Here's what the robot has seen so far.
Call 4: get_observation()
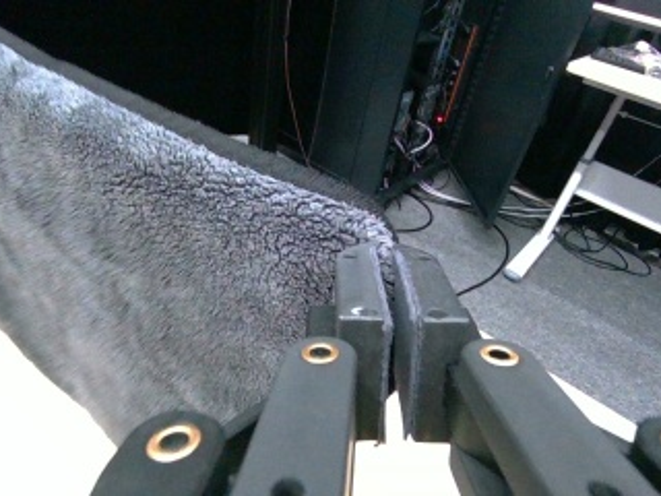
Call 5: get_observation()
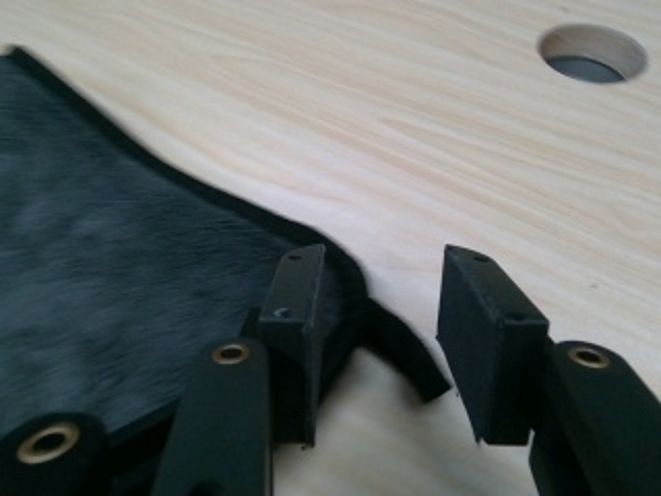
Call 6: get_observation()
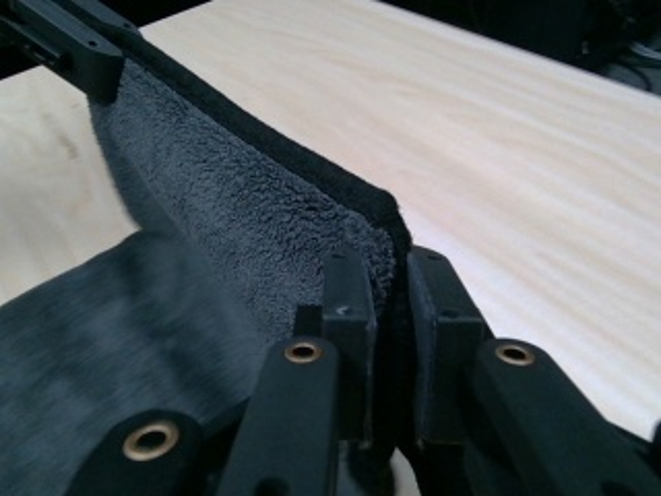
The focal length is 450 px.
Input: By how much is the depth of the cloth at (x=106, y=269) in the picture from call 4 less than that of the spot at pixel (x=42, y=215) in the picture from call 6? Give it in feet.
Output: 0.4 feet
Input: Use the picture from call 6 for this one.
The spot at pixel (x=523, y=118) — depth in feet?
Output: 1.0 feet
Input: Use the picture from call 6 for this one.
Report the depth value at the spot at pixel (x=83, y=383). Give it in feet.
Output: 0.7 feet
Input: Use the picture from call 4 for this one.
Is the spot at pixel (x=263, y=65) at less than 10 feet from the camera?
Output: Yes
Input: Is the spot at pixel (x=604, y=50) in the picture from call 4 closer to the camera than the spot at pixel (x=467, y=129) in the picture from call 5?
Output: No
